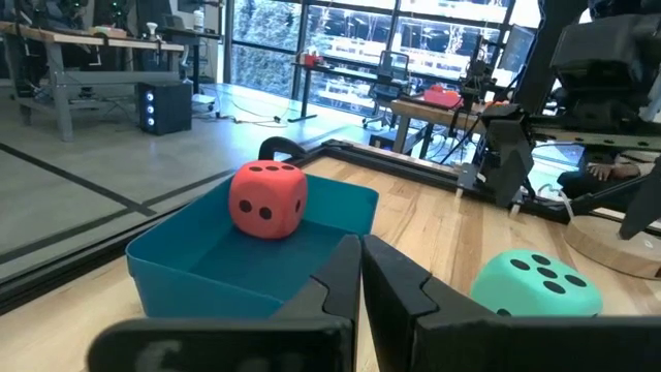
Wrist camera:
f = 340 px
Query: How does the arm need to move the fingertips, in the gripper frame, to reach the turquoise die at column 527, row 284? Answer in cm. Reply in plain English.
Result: The hand-frame displacement from the fingertips to the turquoise die at column 527, row 284 is 15.6 cm to the right, 11.9 cm down and 14.4 cm forward.
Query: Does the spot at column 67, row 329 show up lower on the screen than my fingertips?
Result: Yes.
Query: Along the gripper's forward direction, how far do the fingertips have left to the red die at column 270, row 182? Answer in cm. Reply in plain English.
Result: The fingertips would draw level with the red die at column 270, row 182 after a forward move of 27.7 cm.
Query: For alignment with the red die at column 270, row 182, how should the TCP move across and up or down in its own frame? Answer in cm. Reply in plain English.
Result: To center the red die at column 270, row 182 on the tool axis, the gripper moves 8.5 cm to the left and 7.2 cm down.
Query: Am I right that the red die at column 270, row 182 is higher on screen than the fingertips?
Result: Yes.
